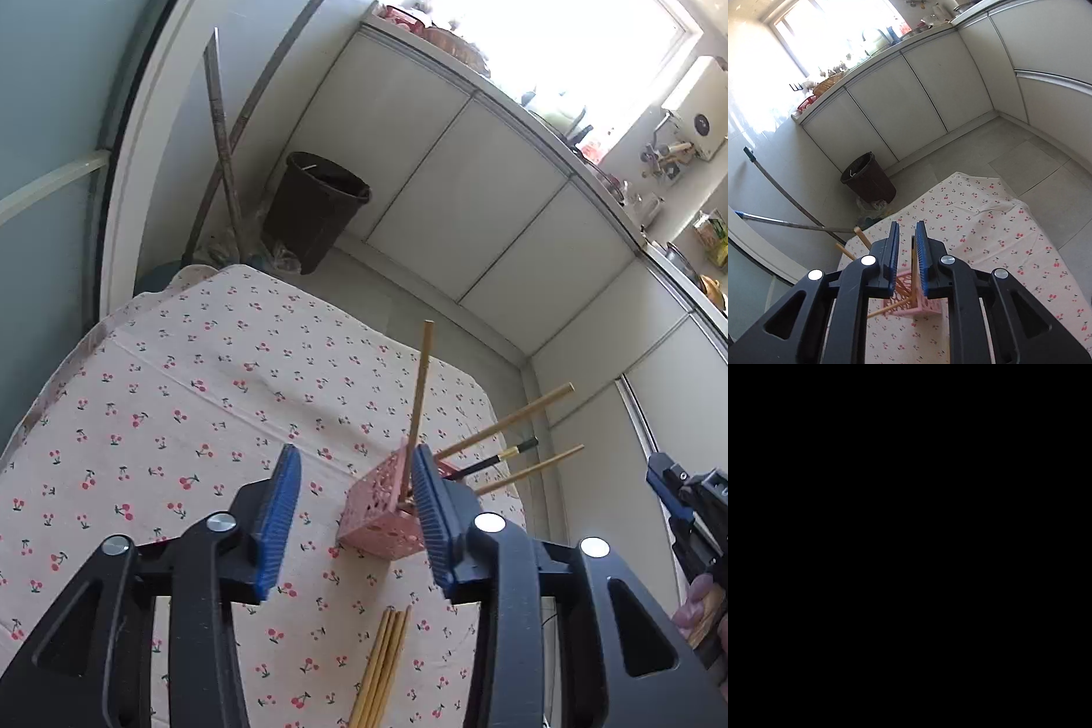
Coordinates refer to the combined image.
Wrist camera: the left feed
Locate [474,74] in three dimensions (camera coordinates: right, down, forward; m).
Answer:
(0.325, -0.845, 0.761)

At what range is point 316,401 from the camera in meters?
0.41

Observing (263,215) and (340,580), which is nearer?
(340,580)

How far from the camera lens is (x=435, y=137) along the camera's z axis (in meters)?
0.92

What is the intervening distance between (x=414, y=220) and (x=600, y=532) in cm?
109.0

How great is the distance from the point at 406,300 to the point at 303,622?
1148 mm

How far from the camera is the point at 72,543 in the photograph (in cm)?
18.4

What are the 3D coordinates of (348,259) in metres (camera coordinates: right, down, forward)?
(-0.056, -0.375, 1.248)

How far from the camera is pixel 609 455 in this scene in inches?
32.14

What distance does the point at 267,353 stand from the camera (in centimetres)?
42.0

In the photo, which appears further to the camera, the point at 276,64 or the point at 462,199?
the point at 462,199

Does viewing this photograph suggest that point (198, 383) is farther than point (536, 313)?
No

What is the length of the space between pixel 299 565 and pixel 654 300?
1.22 meters

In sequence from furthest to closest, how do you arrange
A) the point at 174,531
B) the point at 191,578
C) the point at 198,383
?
the point at 198,383, the point at 174,531, the point at 191,578

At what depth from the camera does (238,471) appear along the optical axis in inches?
12.33

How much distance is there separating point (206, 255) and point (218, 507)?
0.69 m

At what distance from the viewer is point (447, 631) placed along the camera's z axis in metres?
0.30

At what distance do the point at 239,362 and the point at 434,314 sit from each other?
1040 mm

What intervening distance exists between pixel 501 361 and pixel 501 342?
0.10 m

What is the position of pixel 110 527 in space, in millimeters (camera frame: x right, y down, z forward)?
(-201, 130, 213)

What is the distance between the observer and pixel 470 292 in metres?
1.26

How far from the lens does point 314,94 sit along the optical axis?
34.38 inches

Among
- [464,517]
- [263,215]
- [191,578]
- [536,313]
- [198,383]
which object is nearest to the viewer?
[191,578]
